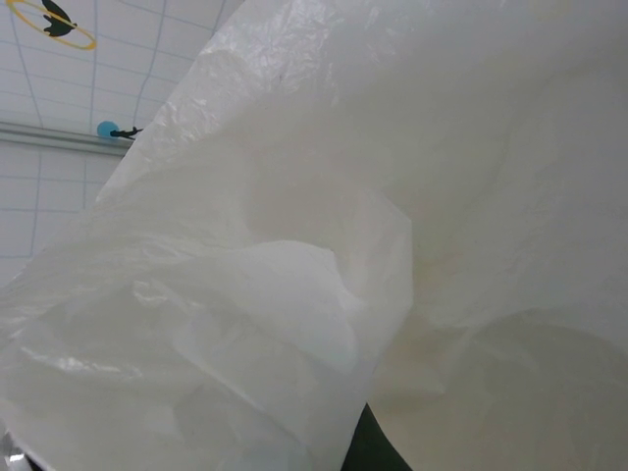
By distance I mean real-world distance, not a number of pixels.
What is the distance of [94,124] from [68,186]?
145mm

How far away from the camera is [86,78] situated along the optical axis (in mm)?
644

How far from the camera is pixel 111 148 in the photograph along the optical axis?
83.6 centimetres

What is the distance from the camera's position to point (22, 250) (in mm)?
739

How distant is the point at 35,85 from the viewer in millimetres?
651

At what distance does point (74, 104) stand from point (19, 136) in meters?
0.154

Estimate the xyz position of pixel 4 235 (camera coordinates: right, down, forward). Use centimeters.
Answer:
(-60.3, 0.0, 73.0)

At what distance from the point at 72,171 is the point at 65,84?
0.216 meters

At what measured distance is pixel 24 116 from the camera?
731mm

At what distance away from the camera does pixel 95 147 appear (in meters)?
0.821

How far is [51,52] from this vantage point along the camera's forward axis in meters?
0.579

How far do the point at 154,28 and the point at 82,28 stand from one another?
9.9 cm

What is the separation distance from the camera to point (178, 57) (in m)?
0.610

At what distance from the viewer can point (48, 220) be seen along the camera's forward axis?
770mm

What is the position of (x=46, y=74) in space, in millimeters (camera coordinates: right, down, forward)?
(-445, -266, 623)

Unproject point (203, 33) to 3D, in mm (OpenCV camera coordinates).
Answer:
(-170, -301, 568)
